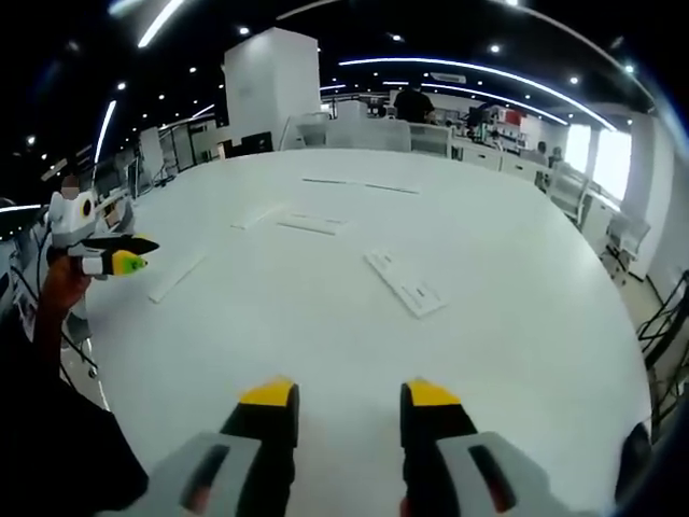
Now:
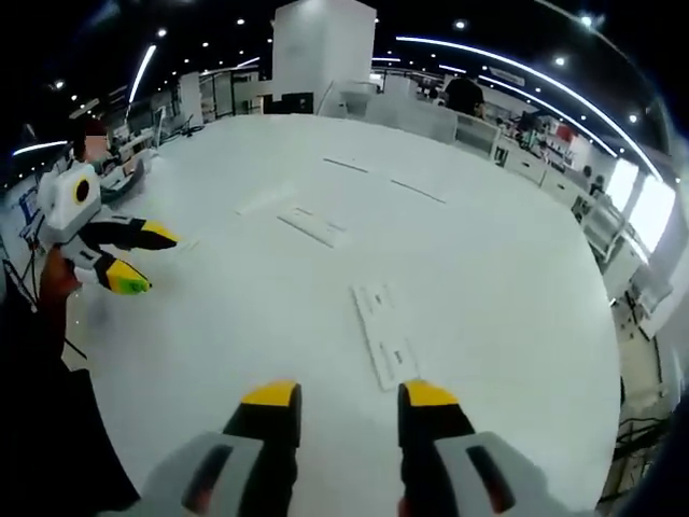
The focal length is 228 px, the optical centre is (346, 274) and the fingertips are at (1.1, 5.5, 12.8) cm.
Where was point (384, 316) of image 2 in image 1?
[396, 268]
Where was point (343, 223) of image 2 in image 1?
[339, 218]
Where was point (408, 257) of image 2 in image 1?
[401, 230]
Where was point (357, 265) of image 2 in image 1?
[362, 241]
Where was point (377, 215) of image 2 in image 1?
[365, 209]
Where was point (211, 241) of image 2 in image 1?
[220, 253]
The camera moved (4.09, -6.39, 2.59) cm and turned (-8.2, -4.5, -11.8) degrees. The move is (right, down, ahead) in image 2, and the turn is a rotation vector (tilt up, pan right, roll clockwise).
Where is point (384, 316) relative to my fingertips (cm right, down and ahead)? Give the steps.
Same point in image 1: (396, 268)
Lens distortion: small
Corrected for the turn = (396, 268) rotated by (8.2, 4.5, 11.8) degrees = (419, 247)
Shift in y = 247 − 316 = -69 px
Pixels from centre = 247 − 274 = -27 px
Depth = (focal length × move down − pixels from centre × move ahead) ÷ shift = (228 × (-6.39) − (-27) × 2.59) ÷ (-69) = (-1456.92 − (-69.93)) ÷ (-69) = -1386.99 ÷ (-69) = 20.1 cm
Right of the camera = (x − centre x) × depth ÷ focal length = (384 − 346) × 20.1 ÷ 228 = 3.4 cm
Down from the camera = (y − centre y) × depth ÷ focal length = (316 − 274) × 20.1 ÷ 228 = 3.7 cm
Offset = (right, down, depth) − fingertips = (3.4, 3.7, 20.1) − (1.1, 5.5, 12.8) = (2.3, -1.8, 7.3) cm
Between the fingers? no
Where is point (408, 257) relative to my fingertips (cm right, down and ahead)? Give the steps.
Same point in image 1: (401, 230)
Lens distortion: small
Corrected for the turn = (401, 230) rotated by (8.2, 4.5, 11.8) degrees = (434, 209)
Shift in y = 209 − 257 = -48 px
Pixels from centre = 209 − 274 = -65 px
Depth = (focal length × move down − pixels from centre × move ahead) ÷ shift = (228 × (-6.39) − (-65) × 2.59) ÷ (-48) = (-1456.92 − (-168.35)) ÷ (-48) = -1288.57 ÷ (-48) = 26.8 cm
Right of the camera ≈ 7.5 cm
Down from the camera ≈ -2.0 cm
Offset = (right, down, depth) − fingertips = (7.5, -2.0, 26.8) − (1.1, 5.5, 12.8) = (6.4, -7.5, 14.0) cm
Between the fingers? no
